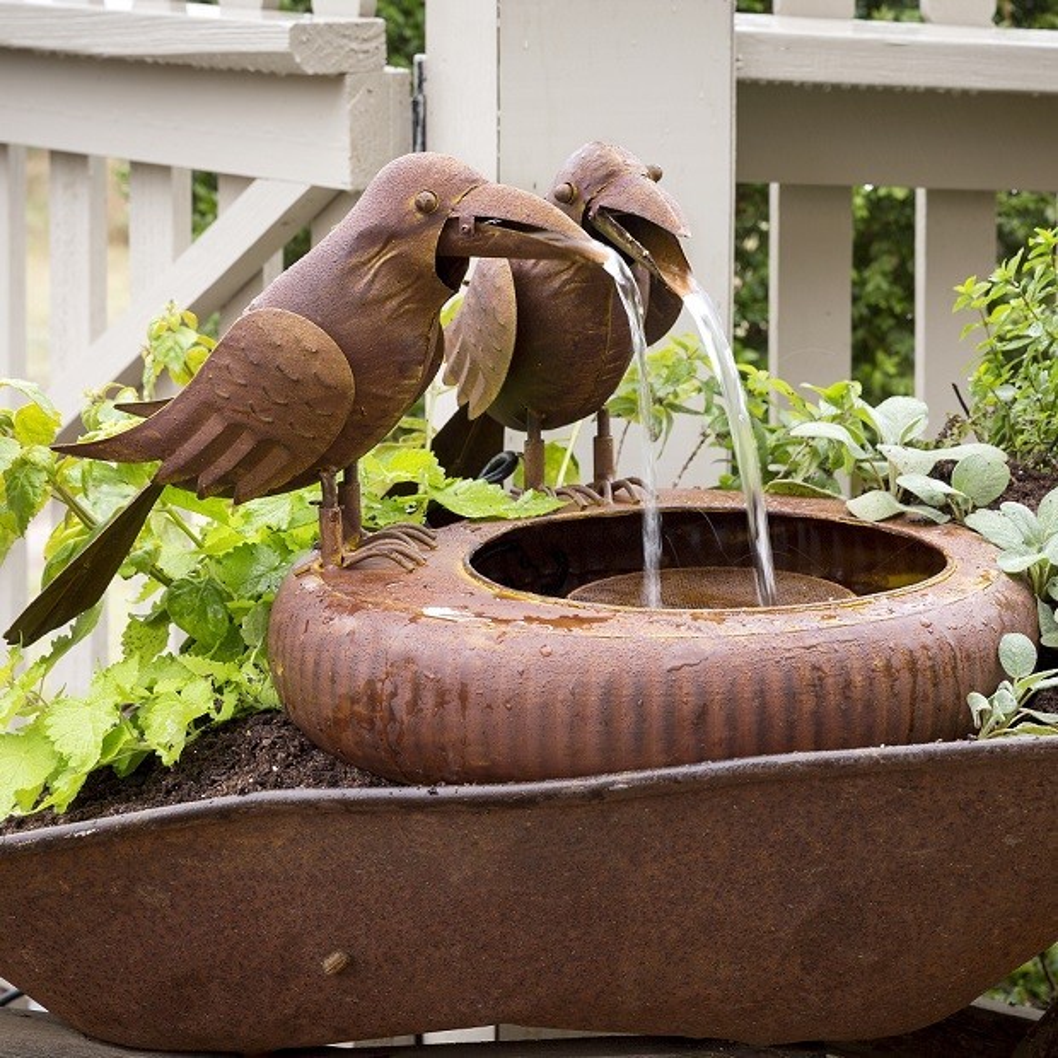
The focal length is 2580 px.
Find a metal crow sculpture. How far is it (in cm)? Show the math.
Position in the image: (563, 321)
Opposite edges: (465, 475), (652, 168)
Apparent size = √((652 - 465)² + (475 - 168)²) = 359 px
Physical size ≈ 21.0 cm
Depth = focal length · physical size / apparent size = 2580 · 21.0 / 359 = 150.9 cm
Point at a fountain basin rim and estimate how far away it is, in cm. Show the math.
Position in the image: (719, 505)
Opposite edges: (463, 557), (975, 536)
Apparent size = √((975 - 463)² + (557 - 536)²) = 512 px
Physical size ≈ 30.8 cm
Depth = focal length · physical size / apparent size = 2580 · 30.8 / 512 = 155.2 cm
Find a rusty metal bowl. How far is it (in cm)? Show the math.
Position in the image: (639, 666)
Opposite edges: (275, 671), (1033, 620)
Apparent size = √((1033 - 275)² + (671 - 620)²) = 760 px
Physical size ≈ 39.0 cm
Depth = focal length · physical size / apparent size = 2580 · 39.0 / 760 = 132.4 cm
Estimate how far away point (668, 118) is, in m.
1.852
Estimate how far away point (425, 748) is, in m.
1.330
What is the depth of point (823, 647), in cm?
130.4
